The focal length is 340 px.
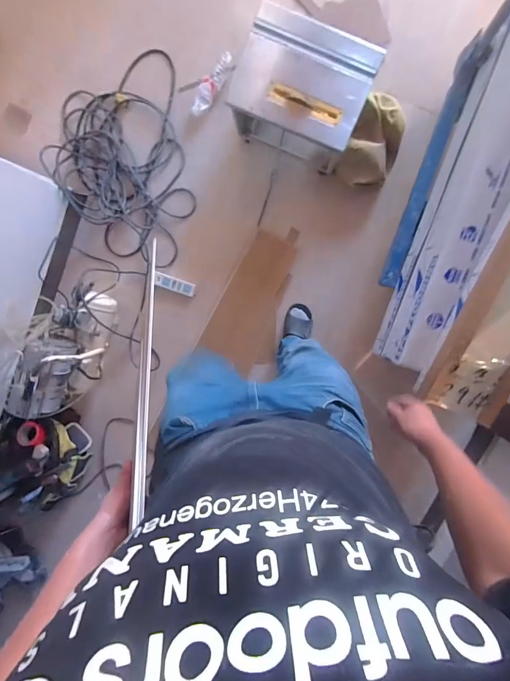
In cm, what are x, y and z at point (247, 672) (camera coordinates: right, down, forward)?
(-0.4, 16.3, 16.7)

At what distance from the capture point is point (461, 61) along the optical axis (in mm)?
1077

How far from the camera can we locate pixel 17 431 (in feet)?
4.61

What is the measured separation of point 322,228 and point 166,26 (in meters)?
0.98

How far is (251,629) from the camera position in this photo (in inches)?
7.42

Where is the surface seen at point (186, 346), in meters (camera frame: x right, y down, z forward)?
(-0.301, 0.025, 1.484)

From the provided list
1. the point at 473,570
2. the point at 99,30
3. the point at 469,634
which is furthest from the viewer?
the point at 99,30

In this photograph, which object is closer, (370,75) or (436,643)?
(436,643)

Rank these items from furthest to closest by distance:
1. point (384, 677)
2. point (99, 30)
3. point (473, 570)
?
point (99, 30), point (473, 570), point (384, 677)

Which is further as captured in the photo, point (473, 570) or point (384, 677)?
point (473, 570)

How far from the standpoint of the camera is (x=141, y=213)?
140.5 cm

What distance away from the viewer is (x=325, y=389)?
642mm

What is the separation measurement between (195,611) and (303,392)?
462mm

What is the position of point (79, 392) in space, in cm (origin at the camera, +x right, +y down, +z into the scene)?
(-71.4, 21.3, 137.5)

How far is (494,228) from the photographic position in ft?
2.88

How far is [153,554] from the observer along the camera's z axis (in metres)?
0.24

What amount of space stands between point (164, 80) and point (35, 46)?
492mm

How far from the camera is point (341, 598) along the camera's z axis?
0.20 meters

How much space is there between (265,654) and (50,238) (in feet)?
4.80

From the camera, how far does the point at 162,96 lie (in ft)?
4.46

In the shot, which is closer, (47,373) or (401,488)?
(47,373)

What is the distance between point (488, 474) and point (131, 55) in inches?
80.93

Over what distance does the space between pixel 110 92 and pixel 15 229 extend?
72.8 centimetres
